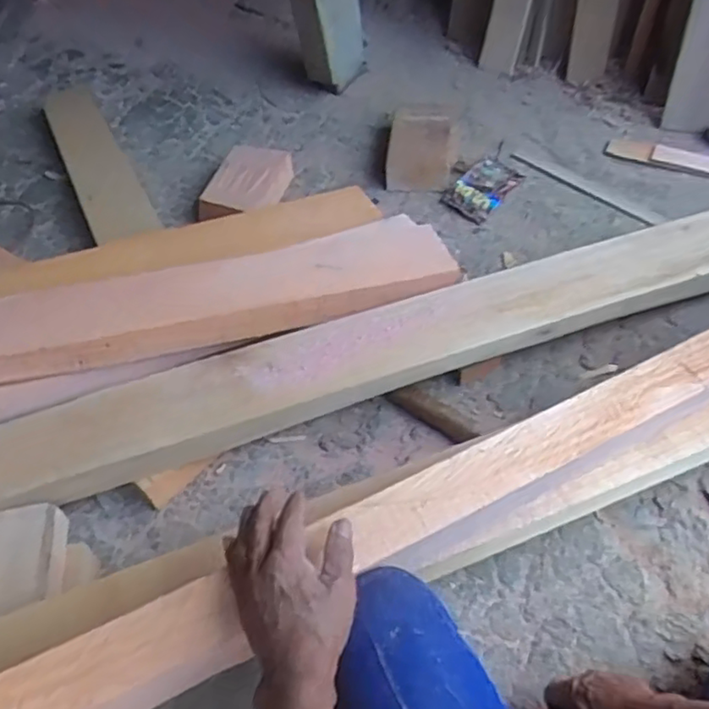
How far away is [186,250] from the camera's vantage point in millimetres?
1114

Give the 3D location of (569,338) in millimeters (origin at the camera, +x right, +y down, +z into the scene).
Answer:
(336, -26, 1032)

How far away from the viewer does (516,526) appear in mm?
742

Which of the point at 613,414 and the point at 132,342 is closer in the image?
the point at 613,414

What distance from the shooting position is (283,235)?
3.846ft

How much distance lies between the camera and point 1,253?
116.6 cm

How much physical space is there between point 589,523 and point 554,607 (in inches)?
5.14

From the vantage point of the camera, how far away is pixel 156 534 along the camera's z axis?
2.981 feet

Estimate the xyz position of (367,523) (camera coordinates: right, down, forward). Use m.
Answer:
(0.012, 0.154, 0.604)

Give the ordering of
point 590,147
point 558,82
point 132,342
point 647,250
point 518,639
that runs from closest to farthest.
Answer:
point 518,639 < point 132,342 < point 647,250 < point 590,147 < point 558,82

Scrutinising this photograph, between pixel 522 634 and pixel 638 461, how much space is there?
251 mm

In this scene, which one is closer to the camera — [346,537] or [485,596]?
[346,537]

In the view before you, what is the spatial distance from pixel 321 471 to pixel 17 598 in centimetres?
41.2

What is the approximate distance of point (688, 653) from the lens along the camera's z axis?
775 millimetres

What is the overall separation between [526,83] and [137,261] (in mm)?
990

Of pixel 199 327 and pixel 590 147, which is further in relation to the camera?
pixel 590 147

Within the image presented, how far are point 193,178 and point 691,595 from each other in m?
1.157

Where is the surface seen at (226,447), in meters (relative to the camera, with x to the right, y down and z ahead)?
(-0.177, 0.128, 0.911)

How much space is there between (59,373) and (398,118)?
87.6cm

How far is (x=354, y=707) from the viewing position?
1.647ft

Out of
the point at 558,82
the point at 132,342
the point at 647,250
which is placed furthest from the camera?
the point at 558,82

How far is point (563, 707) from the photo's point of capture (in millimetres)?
656

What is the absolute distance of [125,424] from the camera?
2.814 ft
